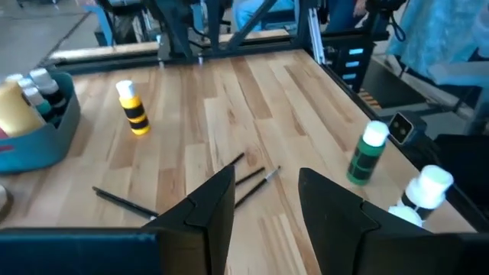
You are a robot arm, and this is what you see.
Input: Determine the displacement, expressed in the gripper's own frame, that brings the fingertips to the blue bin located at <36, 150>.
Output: 337 millimetres left / 90 millimetres down / 254 millimetres forward.
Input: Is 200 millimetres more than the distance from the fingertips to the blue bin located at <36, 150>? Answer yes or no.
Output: No.
